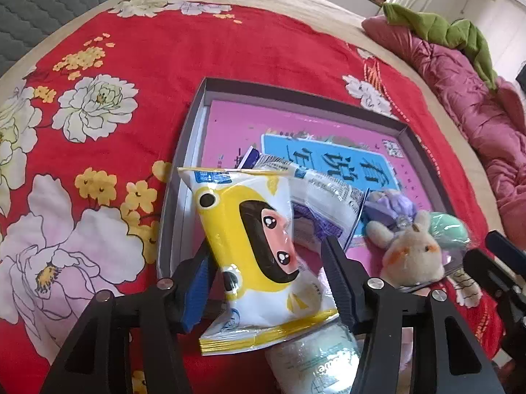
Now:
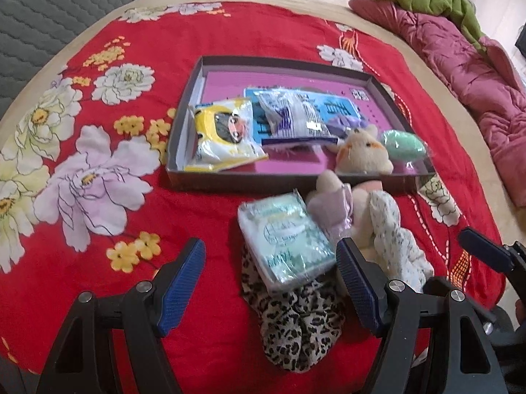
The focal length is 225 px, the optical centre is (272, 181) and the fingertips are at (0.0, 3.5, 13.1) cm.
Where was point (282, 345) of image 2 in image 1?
out of view
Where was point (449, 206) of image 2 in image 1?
[473, 289]
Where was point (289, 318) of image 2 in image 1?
out of view
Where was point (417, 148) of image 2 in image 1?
[463, 240]
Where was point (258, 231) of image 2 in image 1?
[303, 387]
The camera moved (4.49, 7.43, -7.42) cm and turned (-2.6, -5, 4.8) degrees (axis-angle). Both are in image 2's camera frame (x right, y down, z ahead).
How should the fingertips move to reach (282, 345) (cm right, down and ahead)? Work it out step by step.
Match in image 1: out of view, so can't triangulate
Estimated depth ≈ 13.0 cm
Right of the camera ≈ 0.7 cm
Down from the camera ≈ 11.8 cm
Offset = (right, down, depth) − fingertips = (0.7, 11.8, 13.0) − (0.0, 3.5, 13.1) = (0.7, 8.3, -0.1) cm
Between the fingers? no
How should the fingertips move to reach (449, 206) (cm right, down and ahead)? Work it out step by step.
Match in image 1: (473, 289)
Lens distortion: too large to triangulate
Estimated depth ≈ 22.9 cm
Right of the camera ≈ 23.5 cm
Down from the camera ≈ 3.3 cm
Offset = (right, down, depth) − fingertips = (23.5, 3.3, 22.9) − (0.0, 3.5, 13.1) = (23.5, -0.2, 9.8) cm
Between the fingers? no
